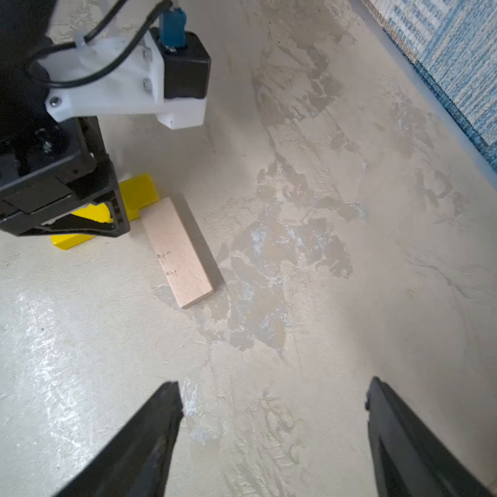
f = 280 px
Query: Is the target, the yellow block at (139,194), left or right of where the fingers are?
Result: Left
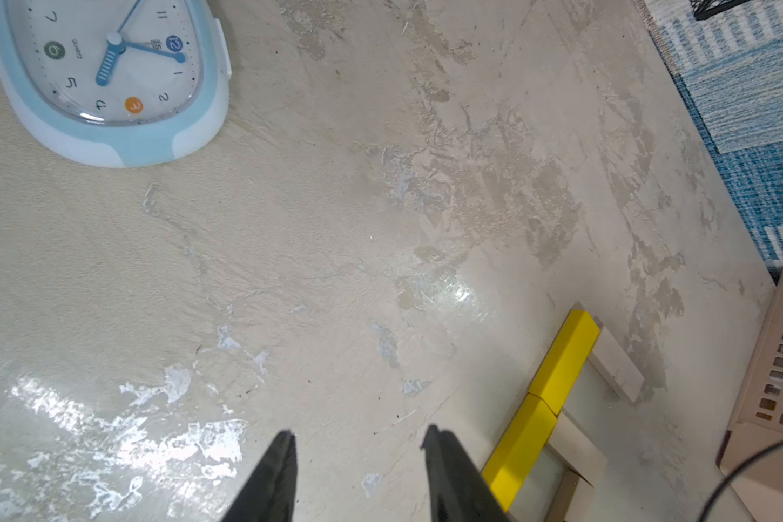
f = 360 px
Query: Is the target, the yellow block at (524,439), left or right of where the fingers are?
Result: Right
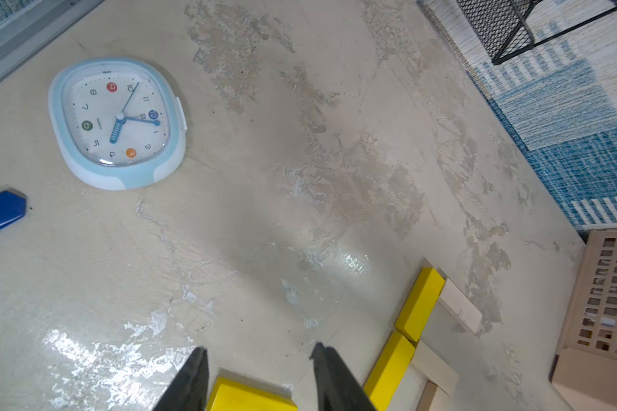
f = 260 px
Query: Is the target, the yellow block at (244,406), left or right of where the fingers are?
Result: Left
